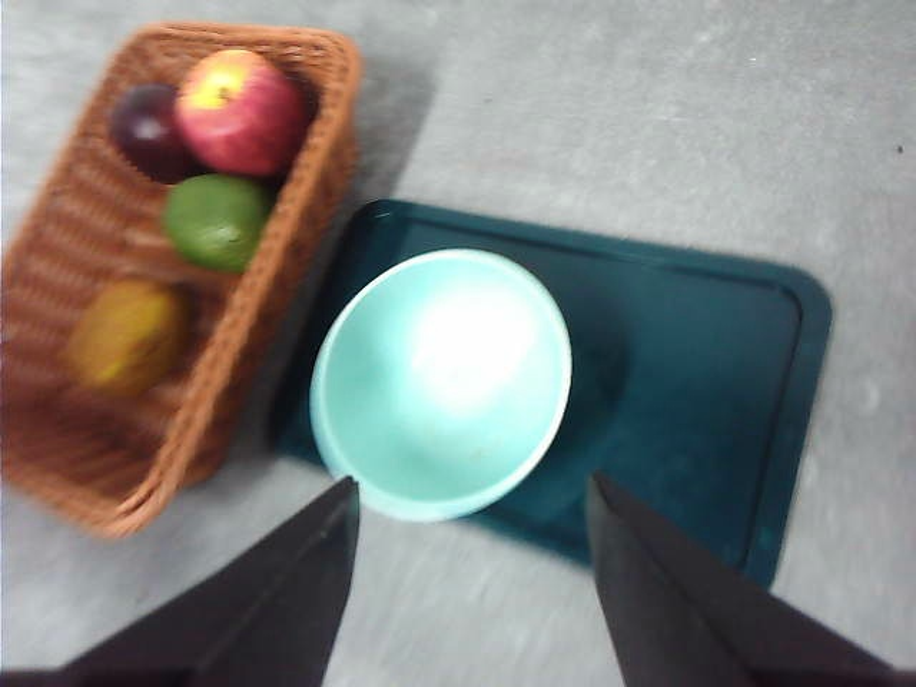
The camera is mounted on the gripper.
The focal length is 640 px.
Question: how much to nudge the hand left or right for the red apple at (x=241, y=113)
[mm] A rough figure will do. Count right as positive.
Answer: -126

Question: how much to nudge the hand left or right for the green fruit at (x=216, y=221)
[mm] A rough figure will do. Positive means right.
Answer: -139

Question: how much to nudge the hand left or right for the wicker basket at (x=86, y=458)
[mm] A rough figure will do. Count right as positive.
Answer: -215

Question: how much to nudge the hand left or right for the dark purple round fruit at (x=148, y=132)
[mm] A rough figure will do. Use signs: + is right.
Answer: -187

Question: how much to nudge the hand left or right for the golden oval fruit at (x=126, y=339)
[mm] A rough figure will do. Count right as positive.
Answer: -189

